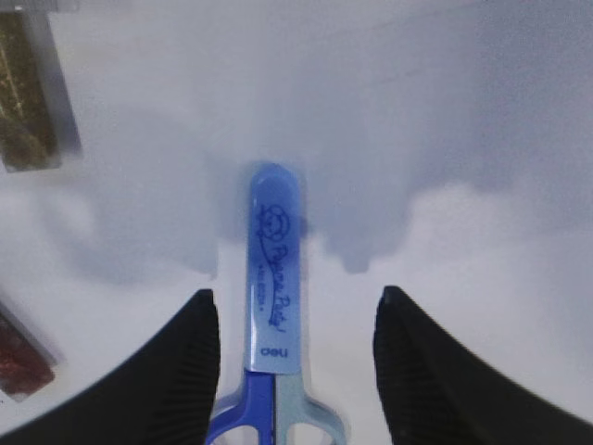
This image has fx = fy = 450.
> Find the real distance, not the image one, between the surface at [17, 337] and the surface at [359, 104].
13.3 centimetres or so.
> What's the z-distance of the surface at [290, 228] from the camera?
I'd estimate 12.9 centimetres.
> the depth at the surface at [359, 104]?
12.5 centimetres from the camera.
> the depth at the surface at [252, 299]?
13.9 centimetres.
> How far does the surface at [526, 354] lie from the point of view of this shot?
I'd say 15.5 centimetres.
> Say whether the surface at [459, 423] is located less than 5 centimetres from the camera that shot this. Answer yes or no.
No
